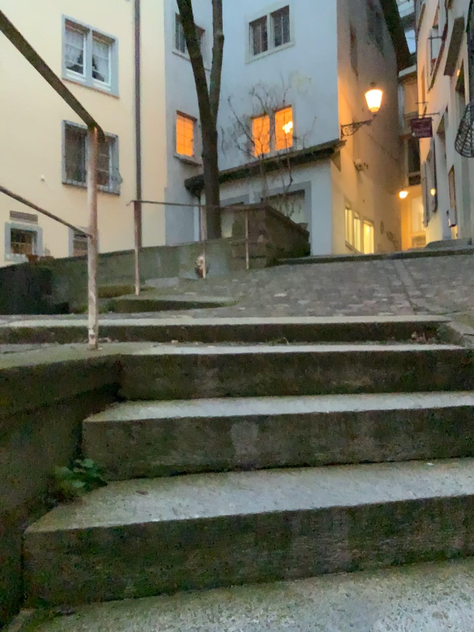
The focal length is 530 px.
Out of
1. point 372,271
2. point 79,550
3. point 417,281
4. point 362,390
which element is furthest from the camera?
point 372,271

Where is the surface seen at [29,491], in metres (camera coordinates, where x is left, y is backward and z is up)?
(0.48, -1.23, -0.43)

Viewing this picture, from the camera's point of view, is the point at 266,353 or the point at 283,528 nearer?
the point at 283,528

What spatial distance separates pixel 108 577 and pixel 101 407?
0.56 metres

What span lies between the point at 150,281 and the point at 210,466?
317 centimetres

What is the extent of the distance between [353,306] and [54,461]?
2.22m

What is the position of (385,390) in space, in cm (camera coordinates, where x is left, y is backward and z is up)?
(-56, -197, -30)

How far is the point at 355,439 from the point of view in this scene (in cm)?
170

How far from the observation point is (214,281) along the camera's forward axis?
4648 millimetres

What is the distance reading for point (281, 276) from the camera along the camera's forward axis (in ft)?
15.1

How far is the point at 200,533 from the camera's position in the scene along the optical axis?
125 centimetres

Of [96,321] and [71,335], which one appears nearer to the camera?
[71,335]

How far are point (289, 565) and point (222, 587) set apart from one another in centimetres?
18

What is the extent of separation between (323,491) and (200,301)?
103 inches

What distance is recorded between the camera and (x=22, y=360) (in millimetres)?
1586

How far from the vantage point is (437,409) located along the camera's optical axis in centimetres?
181

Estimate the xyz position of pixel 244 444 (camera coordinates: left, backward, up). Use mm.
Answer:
(-26, -1620, -415)

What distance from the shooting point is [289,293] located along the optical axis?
12.8 ft

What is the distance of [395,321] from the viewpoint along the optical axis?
8.89 feet

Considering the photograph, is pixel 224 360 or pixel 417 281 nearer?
pixel 224 360

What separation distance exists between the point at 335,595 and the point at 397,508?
285 millimetres

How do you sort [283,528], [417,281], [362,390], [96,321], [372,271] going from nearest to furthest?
[283,528]
[362,390]
[96,321]
[417,281]
[372,271]

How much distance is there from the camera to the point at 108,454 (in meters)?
1.53
